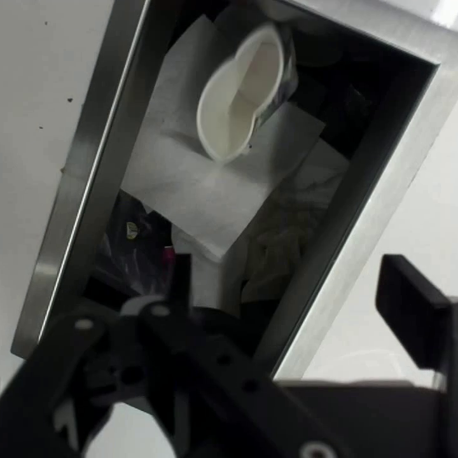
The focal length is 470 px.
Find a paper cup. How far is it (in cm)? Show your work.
Pixel: (228, 120)
Edge pixels: (216, 67), (274, 113)
Apparent size = √((274 − 216)² + (113 − 67)²) = 74 px
Actual size ≈ 6.2 cm
Distance from the camera = focal length × actual size / apparent size = 470 × 6.2 / 74 = 39.4 cm
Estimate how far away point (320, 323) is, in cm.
28.8
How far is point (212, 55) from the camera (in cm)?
40.2
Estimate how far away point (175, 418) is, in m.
0.105
